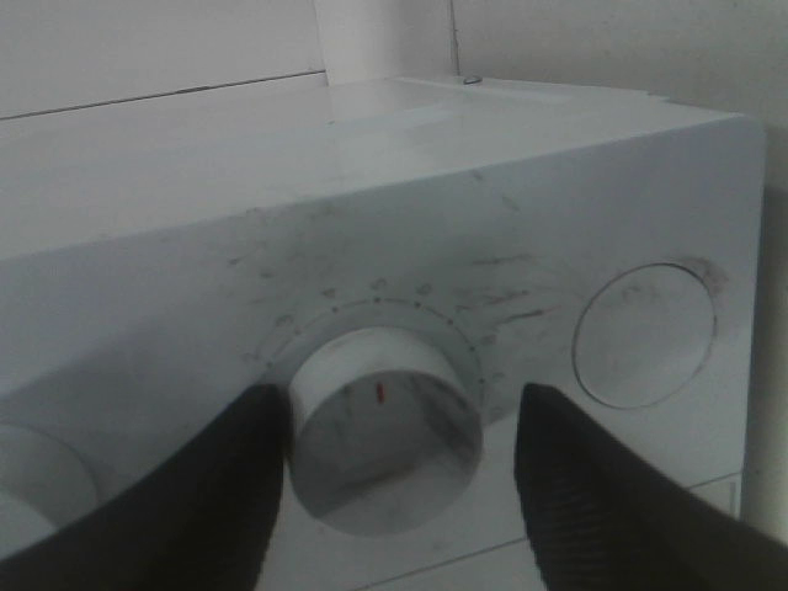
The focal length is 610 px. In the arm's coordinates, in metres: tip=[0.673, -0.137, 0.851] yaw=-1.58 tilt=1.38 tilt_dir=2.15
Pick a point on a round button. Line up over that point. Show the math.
Round button: pixel (643, 333)
Where the gripper would land: (394, 431)
Error right in the picture ≈ -0.010 m (as if seen from straight overhead; perspective puts the point's pixel right of the landing spot)
Error up in the picture ≈ -0.002 m
Picture right, in the arm's axes = (cos(yaw), sin(yaw)) = (cos(-1.58), sin(-1.58)) = (-0.009, -1.000)
Picture up, in the arm's axes = (-sin(yaw), cos(yaw)) = (1.000, -0.009)
Move = error right × picture right + error up × picture up = -0.010 × (-0.009, -1.000) + (-0.002) × (1.000, -0.009) = (-0.002, 0.010) m
Target = tip + move = (0.673, -0.137) + (-0.002, 0.010) = (0.671, -0.127) m
Distance to move = √((-0.002)² + 0.010²) = 0.010 m
Lined up before the move (within 0.02 m)? 0.010 < 0.02, so yes
